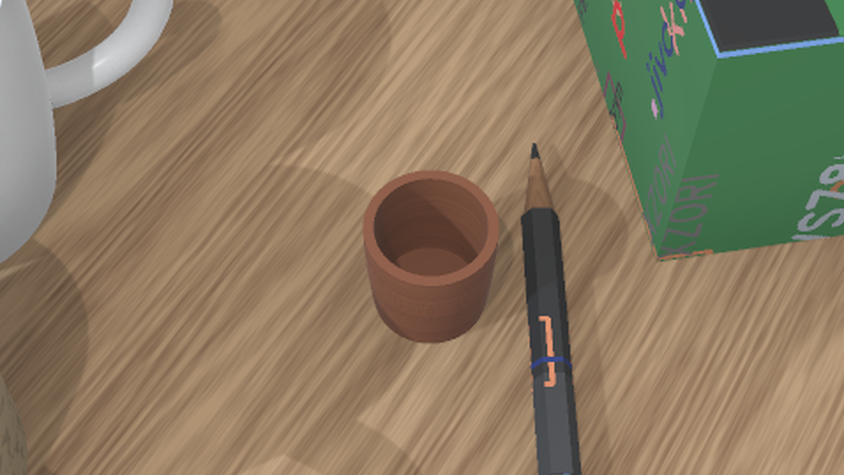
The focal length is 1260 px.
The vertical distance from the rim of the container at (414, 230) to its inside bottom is 0.03m.
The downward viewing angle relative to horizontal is 58 degrees.
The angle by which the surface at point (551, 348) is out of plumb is 89 degrees.
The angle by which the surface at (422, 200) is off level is 89 degrees.
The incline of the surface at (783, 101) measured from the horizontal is 90 degrees.
